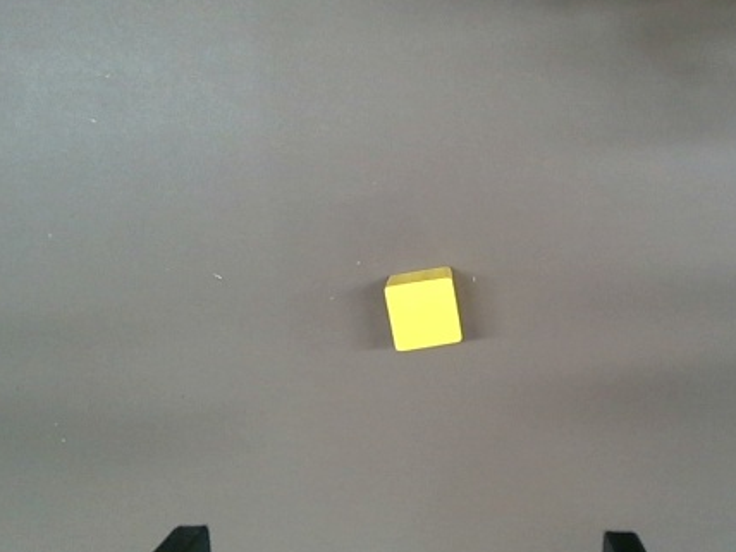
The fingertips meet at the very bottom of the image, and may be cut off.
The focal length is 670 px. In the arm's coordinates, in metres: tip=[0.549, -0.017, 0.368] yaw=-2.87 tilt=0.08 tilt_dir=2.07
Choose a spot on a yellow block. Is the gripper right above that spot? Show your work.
Yellow block: at (423, 312)
Where the gripper would land: (429, 303)
Gap right in the image: about -0.005 m
Gap up in the image: about -0.006 m
Image right, in the arm's axes = (cos(yaw), sin(yaw)) = (cos(-2.87), sin(-2.87)) = (-0.963, -0.268)
Image up, in the arm's axes = (-sin(yaw), cos(yaw)) = (0.268, -0.963)
Move = gap right * image right + gap up * image up = -0.005 * (-0.963, -0.268) + (-0.006) * (0.268, -0.963) = (0.003, 0.007) m
Goal = tip + move = (0.549, -0.017) + (0.003, 0.007) = (0.552, -0.010) m
Length of the move = sqrt(0.003^2 + 0.007^2) = 0.008 m
Lined up (within 0.02 m)? 0.008 < 0.02, so yes
